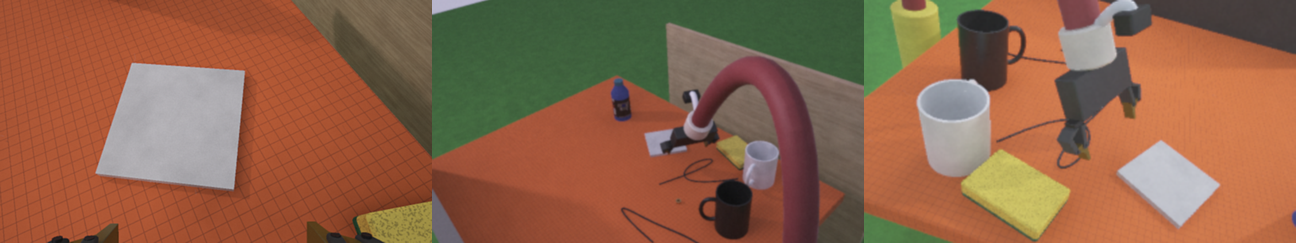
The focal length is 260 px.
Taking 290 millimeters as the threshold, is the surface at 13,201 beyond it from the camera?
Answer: No.
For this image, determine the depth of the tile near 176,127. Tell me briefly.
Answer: 218 millimeters.
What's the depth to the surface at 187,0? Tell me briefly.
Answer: Approximately 297 millimeters.
